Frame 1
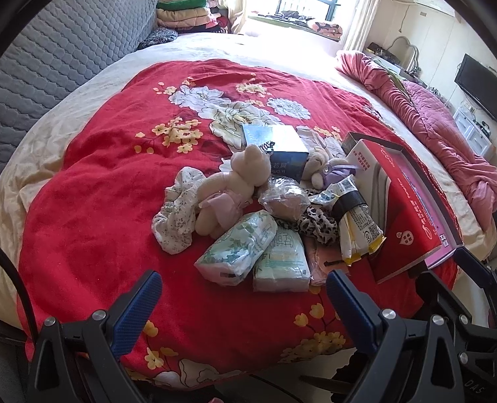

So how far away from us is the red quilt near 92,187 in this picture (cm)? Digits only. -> 20.7
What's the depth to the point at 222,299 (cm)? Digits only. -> 17.5
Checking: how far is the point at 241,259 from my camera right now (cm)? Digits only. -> 15.8
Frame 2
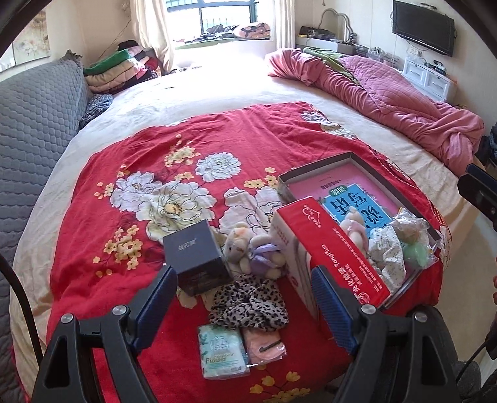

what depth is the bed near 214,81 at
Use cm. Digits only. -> 103.2
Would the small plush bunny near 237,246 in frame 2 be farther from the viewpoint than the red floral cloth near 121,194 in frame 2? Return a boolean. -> False
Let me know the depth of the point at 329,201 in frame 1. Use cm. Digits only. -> 20.9
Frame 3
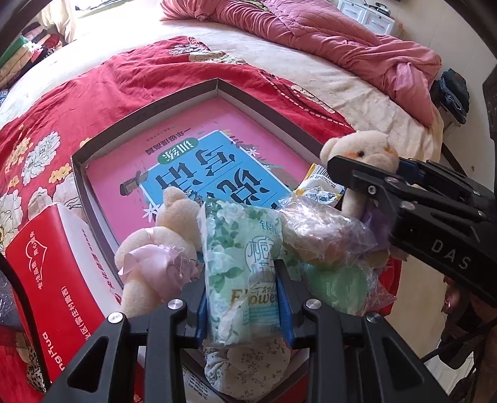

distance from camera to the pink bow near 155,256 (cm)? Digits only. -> 10.1
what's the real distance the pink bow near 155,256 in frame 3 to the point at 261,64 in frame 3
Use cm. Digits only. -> 43.0
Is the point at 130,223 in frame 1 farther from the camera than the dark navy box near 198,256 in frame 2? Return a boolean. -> False
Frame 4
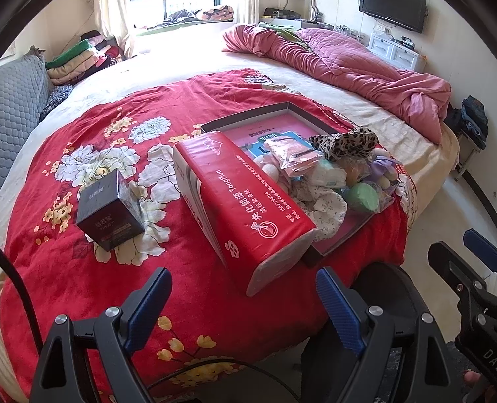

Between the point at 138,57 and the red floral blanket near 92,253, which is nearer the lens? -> red floral blanket near 92,253
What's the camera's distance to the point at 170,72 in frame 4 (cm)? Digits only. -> 71.7
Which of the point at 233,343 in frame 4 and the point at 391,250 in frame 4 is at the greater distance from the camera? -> point at 391,250 in frame 4
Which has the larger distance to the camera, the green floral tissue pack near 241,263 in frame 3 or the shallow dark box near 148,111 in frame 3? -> shallow dark box
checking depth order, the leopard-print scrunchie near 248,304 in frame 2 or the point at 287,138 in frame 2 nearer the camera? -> leopard-print scrunchie near 248,304 in frame 2
